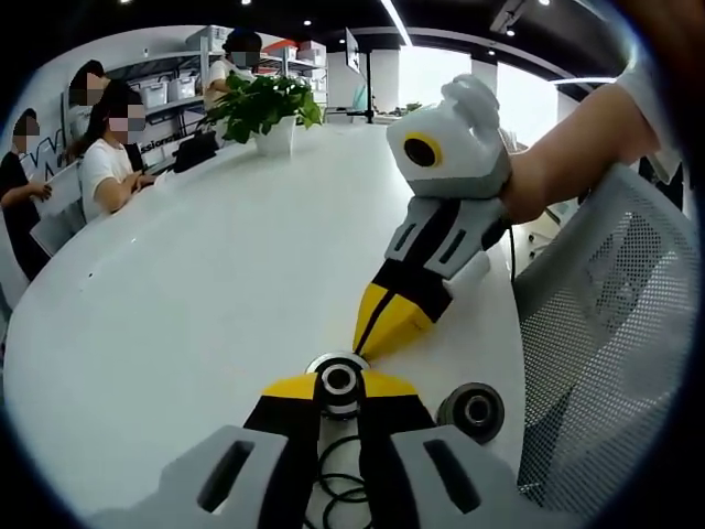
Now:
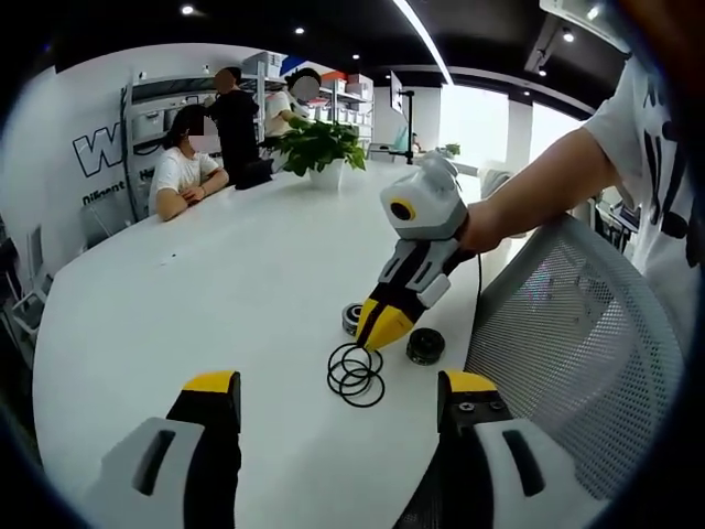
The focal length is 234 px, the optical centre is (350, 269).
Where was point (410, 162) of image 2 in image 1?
[370, 121]
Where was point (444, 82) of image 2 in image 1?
[402, 43]
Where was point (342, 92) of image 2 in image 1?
[293, 59]
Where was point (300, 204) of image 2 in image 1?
[242, 176]
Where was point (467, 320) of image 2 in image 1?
[513, 335]
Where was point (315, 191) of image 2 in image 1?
[263, 159]
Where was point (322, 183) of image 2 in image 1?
[270, 149]
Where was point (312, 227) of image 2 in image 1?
[253, 203]
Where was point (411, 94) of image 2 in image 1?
[368, 53]
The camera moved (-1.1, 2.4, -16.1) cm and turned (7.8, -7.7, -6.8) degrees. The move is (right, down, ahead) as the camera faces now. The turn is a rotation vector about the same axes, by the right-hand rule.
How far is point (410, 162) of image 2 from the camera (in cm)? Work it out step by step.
In image 1: (370, 121)
Lens distortion: too large to triangulate
Estimated depth ≈ 201.6 cm
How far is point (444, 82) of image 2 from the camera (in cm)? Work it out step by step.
In image 1: (402, 43)
Lens distortion: too large to triangulate
Estimated depth ≈ 351.0 cm
